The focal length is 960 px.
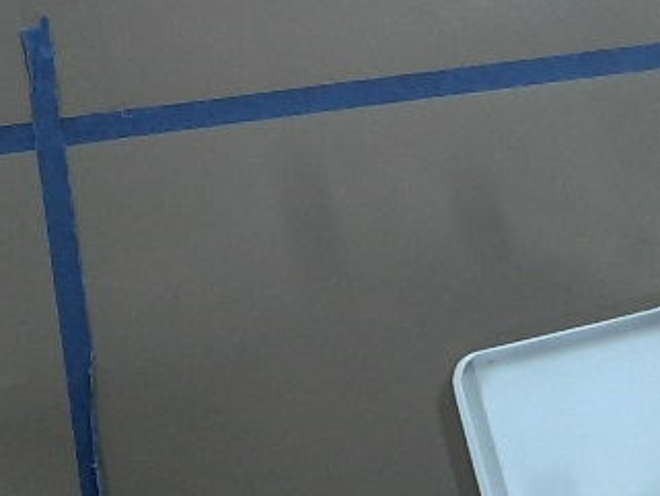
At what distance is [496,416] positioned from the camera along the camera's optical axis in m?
0.331

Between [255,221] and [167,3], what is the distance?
0.085 m

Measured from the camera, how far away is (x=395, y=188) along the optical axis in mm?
339

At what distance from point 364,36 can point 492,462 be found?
6.13 inches

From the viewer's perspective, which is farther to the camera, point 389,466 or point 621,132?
point 621,132

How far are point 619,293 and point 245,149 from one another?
0.142m

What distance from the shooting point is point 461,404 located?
328 millimetres

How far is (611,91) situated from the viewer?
357 mm

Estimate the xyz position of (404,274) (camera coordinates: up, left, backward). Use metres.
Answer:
(-0.009, -0.026, -0.335)

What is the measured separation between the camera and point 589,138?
0.353 meters

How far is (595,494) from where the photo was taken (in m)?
0.332

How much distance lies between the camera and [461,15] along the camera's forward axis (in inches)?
13.91

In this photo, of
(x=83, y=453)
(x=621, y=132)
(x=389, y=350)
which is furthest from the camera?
(x=621, y=132)

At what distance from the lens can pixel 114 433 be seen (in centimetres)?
31.1

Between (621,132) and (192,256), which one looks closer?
(192,256)

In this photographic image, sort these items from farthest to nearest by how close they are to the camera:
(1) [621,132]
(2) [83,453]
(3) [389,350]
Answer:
(1) [621,132] > (3) [389,350] > (2) [83,453]

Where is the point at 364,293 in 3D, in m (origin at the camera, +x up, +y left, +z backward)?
(-0.016, -0.012, -0.331)

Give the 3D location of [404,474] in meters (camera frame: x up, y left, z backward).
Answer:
(-0.076, -0.025, -0.324)

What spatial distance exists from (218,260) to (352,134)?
0.065 meters

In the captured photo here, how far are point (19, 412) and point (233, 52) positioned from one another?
143 mm

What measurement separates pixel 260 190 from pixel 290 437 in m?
0.084

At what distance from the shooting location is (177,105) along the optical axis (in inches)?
13.05
